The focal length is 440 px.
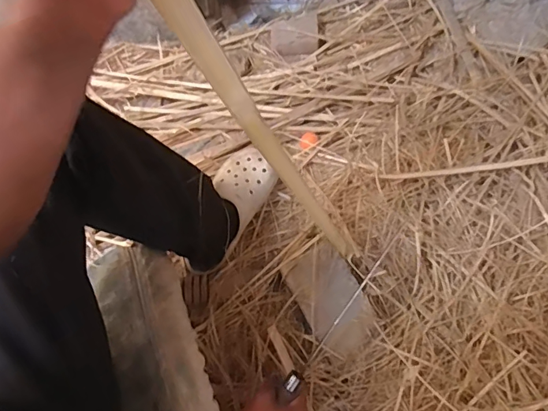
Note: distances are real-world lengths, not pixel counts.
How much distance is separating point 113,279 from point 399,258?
1.597ft

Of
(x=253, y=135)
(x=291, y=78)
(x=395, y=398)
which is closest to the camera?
(x=253, y=135)

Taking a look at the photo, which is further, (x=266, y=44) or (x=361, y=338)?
(x=266, y=44)

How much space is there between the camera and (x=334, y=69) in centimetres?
95.5

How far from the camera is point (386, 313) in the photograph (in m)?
0.765

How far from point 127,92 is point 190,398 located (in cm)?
62.8

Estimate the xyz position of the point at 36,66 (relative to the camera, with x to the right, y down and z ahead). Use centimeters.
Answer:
(-12.8, -7.5, 24.1)

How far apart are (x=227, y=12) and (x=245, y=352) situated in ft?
2.566

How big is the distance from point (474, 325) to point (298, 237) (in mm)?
322

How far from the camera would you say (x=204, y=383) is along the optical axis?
56.7 cm

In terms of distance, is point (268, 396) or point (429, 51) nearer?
point (268, 396)

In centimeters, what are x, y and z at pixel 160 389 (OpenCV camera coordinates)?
(-13.9, 22.5, 54.2)

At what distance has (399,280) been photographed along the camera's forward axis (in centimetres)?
77.9

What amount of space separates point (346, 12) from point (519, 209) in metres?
0.563

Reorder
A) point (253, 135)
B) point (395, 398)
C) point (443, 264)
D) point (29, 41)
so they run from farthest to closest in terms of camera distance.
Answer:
point (443, 264)
point (395, 398)
point (253, 135)
point (29, 41)

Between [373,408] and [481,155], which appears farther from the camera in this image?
[481,155]

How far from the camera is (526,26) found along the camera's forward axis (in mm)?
944

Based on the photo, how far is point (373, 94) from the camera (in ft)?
2.939

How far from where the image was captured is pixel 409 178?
813 millimetres

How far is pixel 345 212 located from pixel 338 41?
391 millimetres

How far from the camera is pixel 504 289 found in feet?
2.356

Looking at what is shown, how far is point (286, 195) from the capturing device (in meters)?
0.861

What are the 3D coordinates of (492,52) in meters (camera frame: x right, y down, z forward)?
(0.468, -0.328, 0.949)
